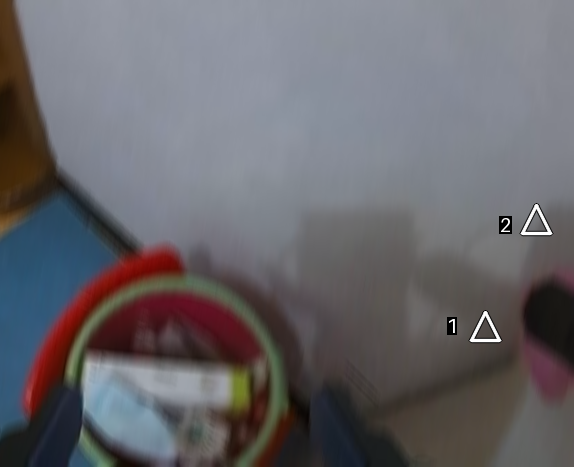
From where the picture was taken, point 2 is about 11.6 inches away.
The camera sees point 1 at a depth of 15.5 inches.
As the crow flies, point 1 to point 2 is 5.7 inches.
